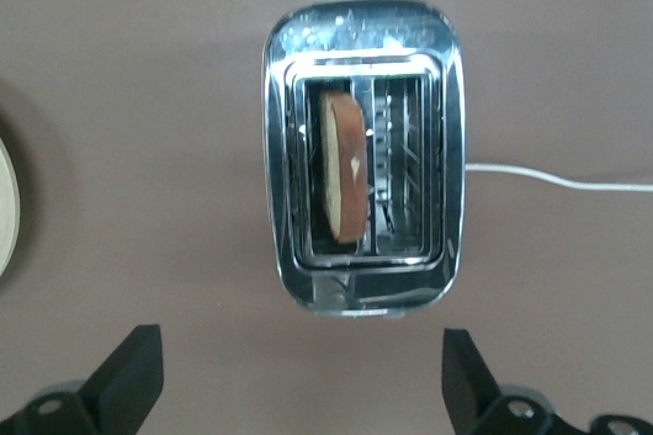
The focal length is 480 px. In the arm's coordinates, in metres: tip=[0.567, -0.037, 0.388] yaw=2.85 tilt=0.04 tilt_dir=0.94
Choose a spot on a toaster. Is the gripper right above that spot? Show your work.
Toaster: pixel (367, 281)
Going straight down, the gripper lands at: (325, 204)
Offset right in the picture ≈ 0.032 m
Offset up in the picture ≈ -0.067 m
Picture right, in the arm's axes = (cos(yaw), sin(yaw)) = (cos(2.85), sin(2.85)) = (-0.958, 0.287)
Picture up, in the arm's axes = (-sin(yaw), cos(yaw)) = (-0.287, -0.958)
Move = offset right × picture right + offset up × picture up = 0.032 × (-0.958, 0.287) + (-0.067) × (-0.287, -0.958) = (-0.011, 0.073) m
Target = tip + move = (0.567, -0.037) + (-0.011, 0.073) = (0.556, 0.036) m
Distance to move = √((-0.011)² + 0.073²) = 0.074 m
Lined up (within 0.02 m)? 0.074 ≥ 0.02, so no
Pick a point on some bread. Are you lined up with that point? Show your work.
Bread: pixel (344, 184)
Going straight down, the gripper lands at: (325, 204)
Offset right in the picture ≈ 0.014 m
Offset up in the picture ≈ 0.024 m
Picture right, in the arm's axes = (cos(yaw), sin(yaw)) = (cos(2.85), sin(2.85)) = (-0.958, 0.287)
Picture up, in the arm's axes = (-sin(yaw), cos(yaw)) = (-0.287, -0.958)
Move = offset right × picture right + offset up × picture up = 0.014 × (-0.958, 0.287) + 0.024 × (-0.287, -0.958) = (-0.020, -0.019) m
Target = tip + move = (0.567, -0.037) + (-0.020, -0.019) = (0.547, -0.056) m
Distance to move = √((-0.020)² + (-0.019)²) = 0.028 m
Lined up (within 0.02 m)? 0.028 ≥ 0.02, so no
